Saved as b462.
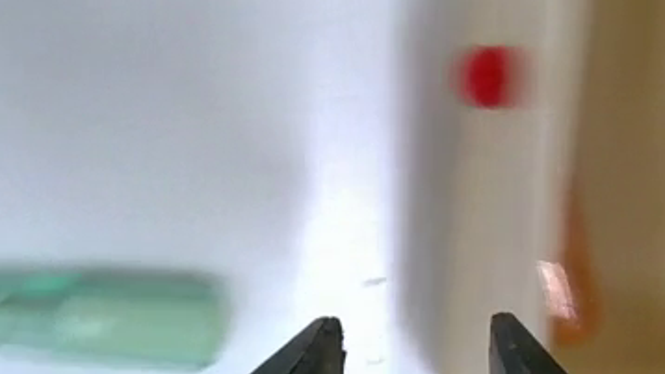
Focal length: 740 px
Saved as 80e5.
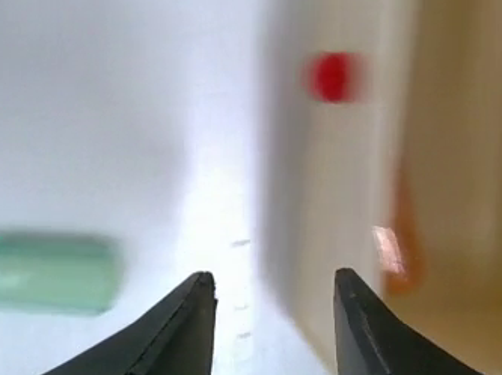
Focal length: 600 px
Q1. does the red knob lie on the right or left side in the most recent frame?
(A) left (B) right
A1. (B)

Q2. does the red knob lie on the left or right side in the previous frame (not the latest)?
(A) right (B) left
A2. (A)

